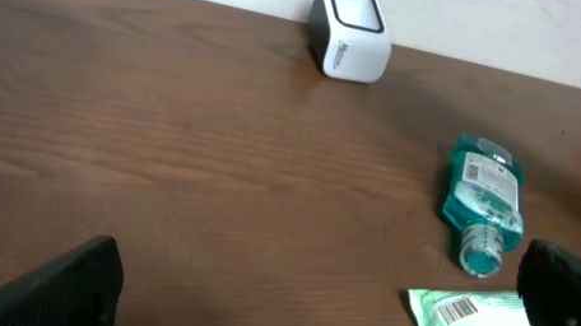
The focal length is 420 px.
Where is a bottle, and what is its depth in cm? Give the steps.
Location: (480, 208)
Edge pixels: (442, 206), (519, 206)
Apparent span = 519 - 442 = 77 px
Actual span ≈ 7.0 cm
Distance from the camera = focal length × actual span / apparent span = 420 × 7.0 / 77 = 38.2 cm
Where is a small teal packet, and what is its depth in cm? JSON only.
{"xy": [480, 317], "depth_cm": 27.2}
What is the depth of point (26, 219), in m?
0.24
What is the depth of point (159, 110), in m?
0.36
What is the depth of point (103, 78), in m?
0.36
